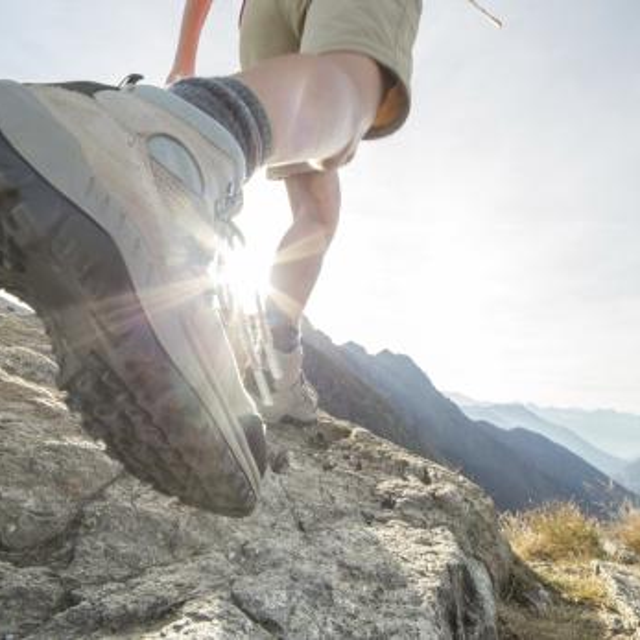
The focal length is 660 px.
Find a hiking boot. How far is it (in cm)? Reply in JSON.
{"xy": [106, 259], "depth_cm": 36.1}
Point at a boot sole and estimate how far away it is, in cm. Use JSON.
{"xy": [72, 301], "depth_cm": 37.4}
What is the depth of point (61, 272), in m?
0.366
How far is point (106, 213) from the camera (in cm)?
36.1
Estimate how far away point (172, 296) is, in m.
0.383
